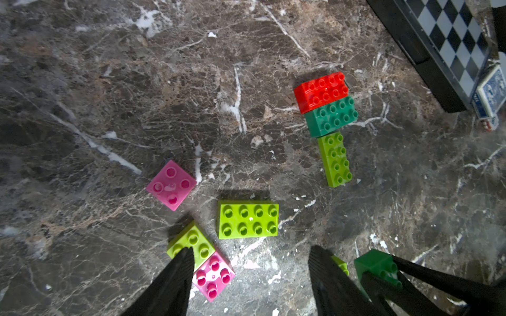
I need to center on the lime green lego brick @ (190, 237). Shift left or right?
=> Left.
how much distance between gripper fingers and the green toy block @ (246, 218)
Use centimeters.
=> 8.7 cm.
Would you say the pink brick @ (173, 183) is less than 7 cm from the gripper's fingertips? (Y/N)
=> N.
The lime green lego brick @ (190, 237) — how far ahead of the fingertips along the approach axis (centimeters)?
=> 5.1 cm.
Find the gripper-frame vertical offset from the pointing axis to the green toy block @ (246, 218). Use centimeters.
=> 5.0 cm down.
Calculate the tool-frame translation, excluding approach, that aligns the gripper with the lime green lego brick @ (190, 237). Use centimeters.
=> 5.3 cm to the left / 5.0 cm down.
